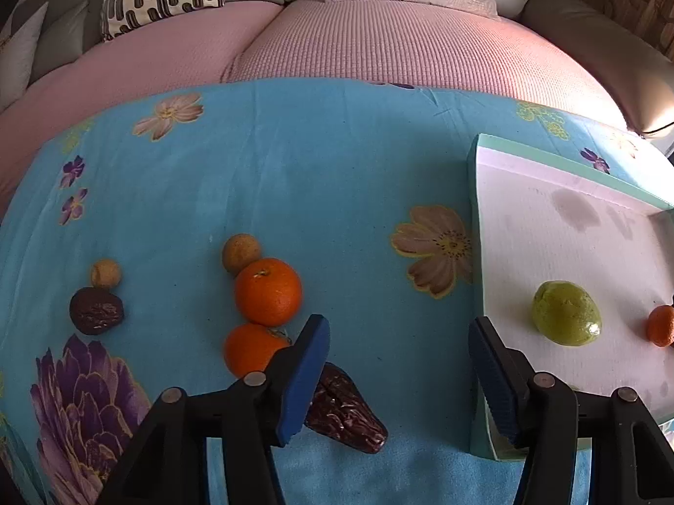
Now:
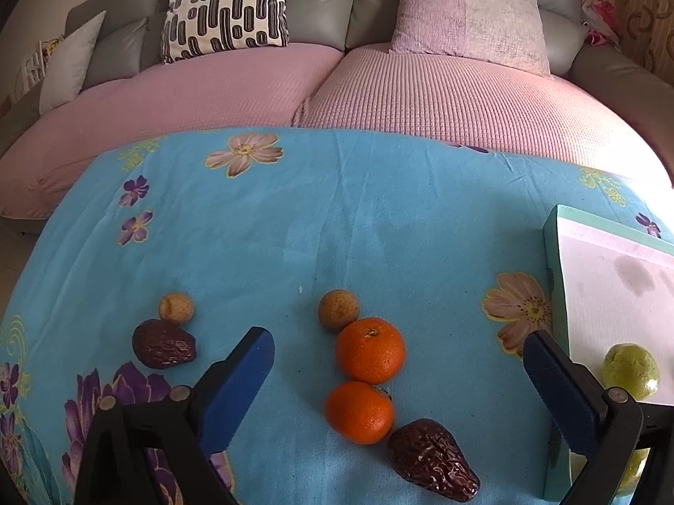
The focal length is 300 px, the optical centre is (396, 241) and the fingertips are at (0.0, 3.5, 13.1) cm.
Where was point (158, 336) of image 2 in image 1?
[87, 302]
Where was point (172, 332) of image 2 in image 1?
[100, 296]
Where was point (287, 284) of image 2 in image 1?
[198, 236]
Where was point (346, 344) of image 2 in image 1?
[240, 286]
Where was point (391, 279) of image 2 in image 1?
[296, 219]
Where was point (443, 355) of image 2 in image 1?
[346, 295]
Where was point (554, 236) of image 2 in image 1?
[474, 165]
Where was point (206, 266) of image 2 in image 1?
[129, 231]
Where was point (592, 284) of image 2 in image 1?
[522, 217]
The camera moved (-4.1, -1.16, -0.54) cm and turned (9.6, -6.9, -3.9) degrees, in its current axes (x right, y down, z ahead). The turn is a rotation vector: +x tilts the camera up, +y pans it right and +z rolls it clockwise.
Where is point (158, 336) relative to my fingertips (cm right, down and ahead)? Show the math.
Match in image 1: (87, 302)
Lens distortion: too large to triangulate
Depth by eye ≈ 13.0 cm
Right of the camera ≈ -14.1 cm
Down from the camera ≈ 5.6 cm
Offset = (right, down, depth) − fingertips = (-14.1, 5.6, 13.0) − (0.0, 3.5, 13.1) = (-14.1, 2.1, -0.1) cm
Between the fingers? no
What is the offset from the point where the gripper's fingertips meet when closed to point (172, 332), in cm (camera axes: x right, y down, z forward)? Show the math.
Match in image 1: (100, 296)
Lens distortion: too large to triangulate
Depth by eye ≈ 13.9 cm
Right of the camera ≈ -13.6 cm
Down from the camera ≈ 5.5 cm
Offset = (right, down, depth) − fingertips = (-13.6, 5.5, 13.9) − (0.0, 3.5, 13.1) = (-13.6, 2.0, 0.8) cm
Between the fingers? no
